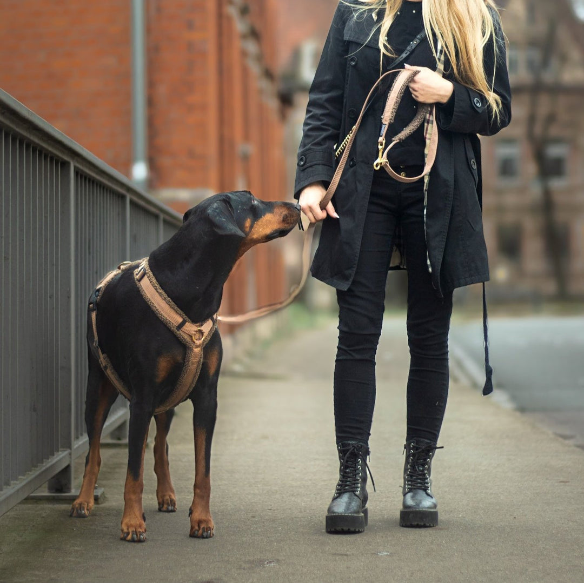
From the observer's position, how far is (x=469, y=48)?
3.55m

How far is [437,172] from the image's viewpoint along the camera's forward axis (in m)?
3.54

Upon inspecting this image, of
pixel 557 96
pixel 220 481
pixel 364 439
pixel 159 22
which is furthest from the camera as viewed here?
pixel 557 96

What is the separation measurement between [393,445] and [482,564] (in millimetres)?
2422

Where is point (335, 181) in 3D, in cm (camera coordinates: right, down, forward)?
(16, -40, 359)

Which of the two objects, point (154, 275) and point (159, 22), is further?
point (159, 22)

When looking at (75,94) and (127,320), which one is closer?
(127,320)

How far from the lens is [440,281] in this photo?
3.58 m

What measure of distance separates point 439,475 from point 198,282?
1811 millimetres

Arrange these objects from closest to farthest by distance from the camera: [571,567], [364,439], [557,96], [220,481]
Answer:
[571,567]
[364,439]
[220,481]
[557,96]

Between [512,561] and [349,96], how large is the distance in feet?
5.72

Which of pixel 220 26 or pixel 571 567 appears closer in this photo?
pixel 571 567

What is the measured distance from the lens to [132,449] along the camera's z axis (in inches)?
130

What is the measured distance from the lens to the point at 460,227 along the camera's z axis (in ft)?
11.7

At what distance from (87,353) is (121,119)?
22.6 ft

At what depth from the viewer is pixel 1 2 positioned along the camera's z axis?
1129 centimetres

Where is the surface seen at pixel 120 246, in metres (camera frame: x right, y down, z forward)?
(-0.92, -0.24, 5.25)

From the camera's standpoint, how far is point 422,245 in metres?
3.61

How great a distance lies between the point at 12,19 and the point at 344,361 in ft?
29.4

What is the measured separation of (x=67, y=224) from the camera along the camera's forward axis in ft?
13.0

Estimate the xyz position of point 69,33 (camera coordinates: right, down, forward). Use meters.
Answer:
(-2.51, -2.91, 11.03)

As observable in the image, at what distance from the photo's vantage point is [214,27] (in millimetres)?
10898

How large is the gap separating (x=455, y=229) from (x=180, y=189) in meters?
7.13
